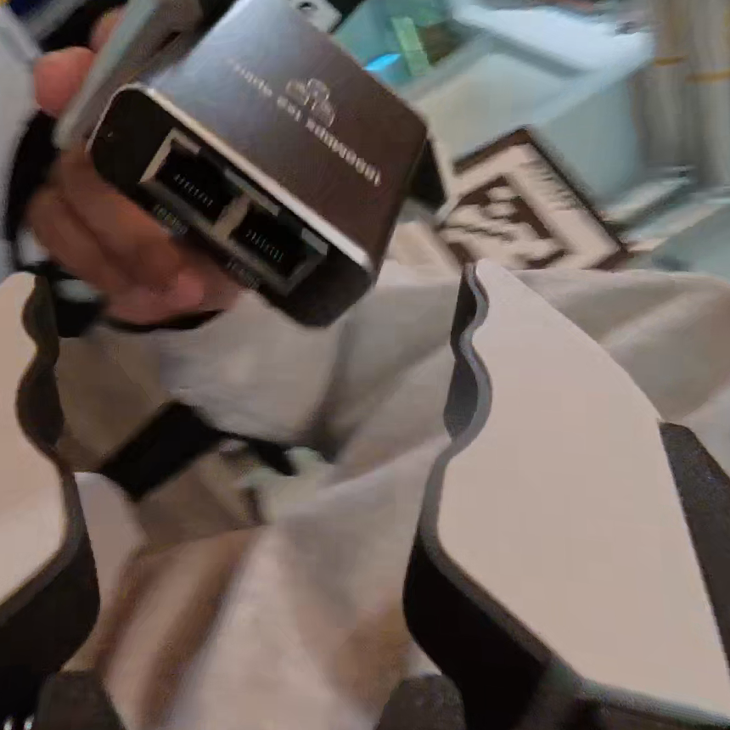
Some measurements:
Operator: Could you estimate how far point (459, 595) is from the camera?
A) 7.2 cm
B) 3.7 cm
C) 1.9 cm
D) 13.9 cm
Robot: A
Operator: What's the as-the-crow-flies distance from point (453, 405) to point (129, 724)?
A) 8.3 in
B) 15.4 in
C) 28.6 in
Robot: A
